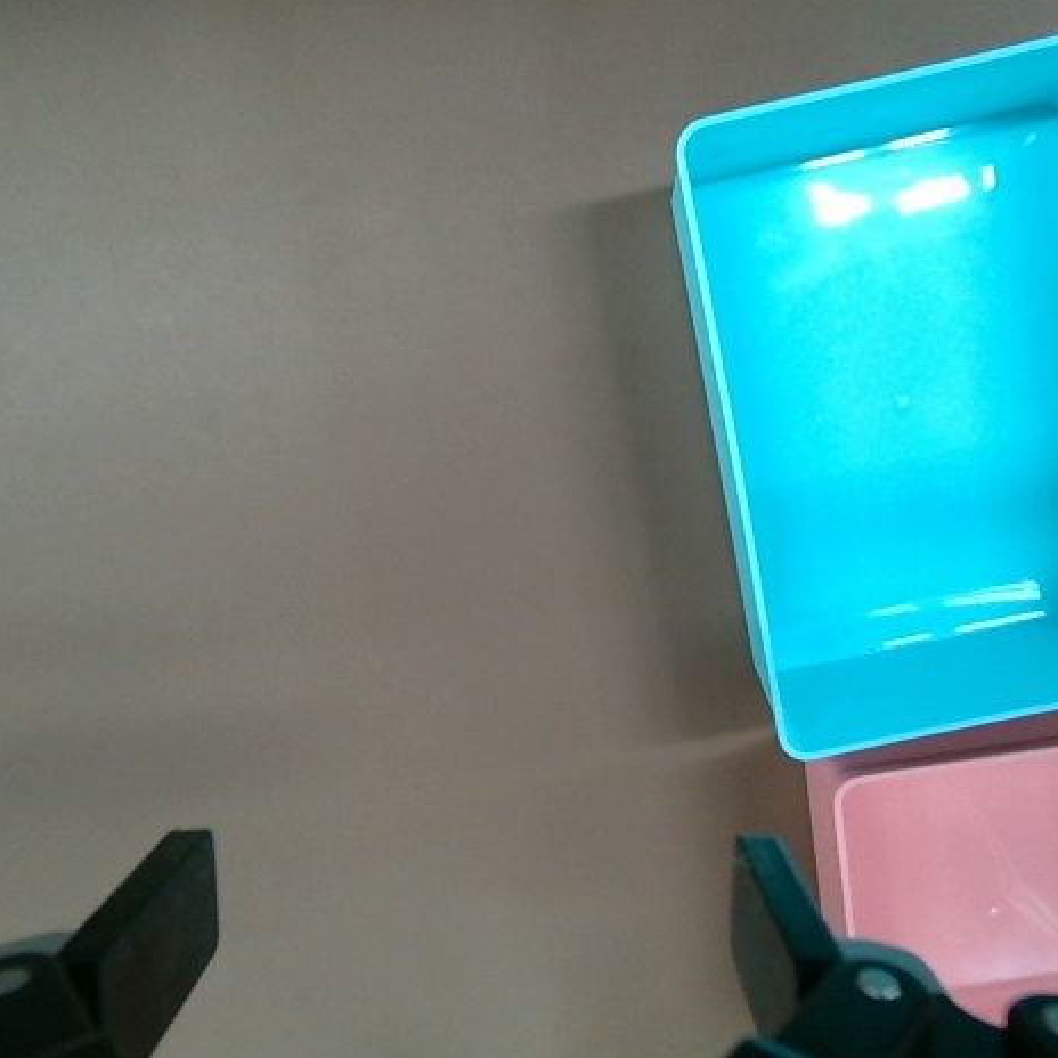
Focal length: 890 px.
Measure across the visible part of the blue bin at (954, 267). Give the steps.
Physical span: about 31.6 cm
Edges: (931, 67), (1046, 709)
Span in pixels = sqrt((1046 - 931)^2 + (709 - 67)^2) = 652 px
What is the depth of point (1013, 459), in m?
0.524
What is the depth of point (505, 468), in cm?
52.8
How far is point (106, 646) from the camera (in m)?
0.552
